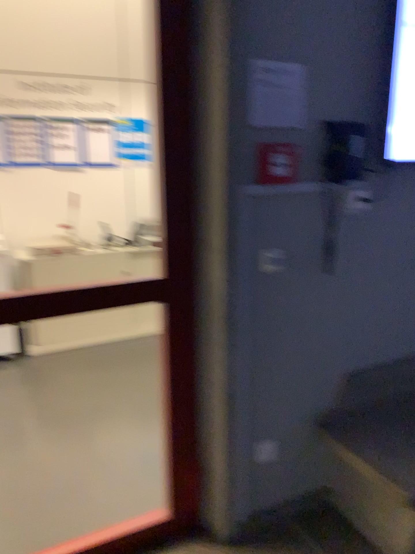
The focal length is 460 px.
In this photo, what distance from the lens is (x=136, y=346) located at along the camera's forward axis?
3643 millimetres

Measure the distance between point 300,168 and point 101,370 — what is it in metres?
2.21

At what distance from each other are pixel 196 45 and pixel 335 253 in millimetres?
961

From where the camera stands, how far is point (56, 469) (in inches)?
88.1

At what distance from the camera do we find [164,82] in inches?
58.2

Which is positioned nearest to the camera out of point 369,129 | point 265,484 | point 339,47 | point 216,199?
point 216,199

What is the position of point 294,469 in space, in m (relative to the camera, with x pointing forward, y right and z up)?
(2.05, 0.39, -0.89)

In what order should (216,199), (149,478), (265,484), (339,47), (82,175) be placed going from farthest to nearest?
(82,175)
(149,478)
(265,484)
(339,47)
(216,199)

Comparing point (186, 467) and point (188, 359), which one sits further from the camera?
point (186, 467)

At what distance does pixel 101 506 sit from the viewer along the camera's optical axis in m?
2.00

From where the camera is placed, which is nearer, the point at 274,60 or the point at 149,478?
the point at 274,60

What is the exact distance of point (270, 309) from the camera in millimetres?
1790

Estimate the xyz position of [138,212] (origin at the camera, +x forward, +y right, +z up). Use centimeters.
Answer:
(430, -64, 55)

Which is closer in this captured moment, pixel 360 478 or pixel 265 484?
pixel 360 478

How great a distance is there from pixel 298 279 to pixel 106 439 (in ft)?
4.66

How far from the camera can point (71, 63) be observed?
3752 millimetres

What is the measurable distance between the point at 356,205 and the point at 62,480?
5.98 feet

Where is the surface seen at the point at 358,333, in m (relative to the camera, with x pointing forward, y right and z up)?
(2.06, 0.69, -0.28)

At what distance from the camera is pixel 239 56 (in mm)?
1494

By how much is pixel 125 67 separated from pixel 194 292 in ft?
9.87

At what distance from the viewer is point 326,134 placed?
1706 millimetres

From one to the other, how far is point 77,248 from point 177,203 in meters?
2.50

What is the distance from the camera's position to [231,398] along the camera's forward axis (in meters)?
1.78
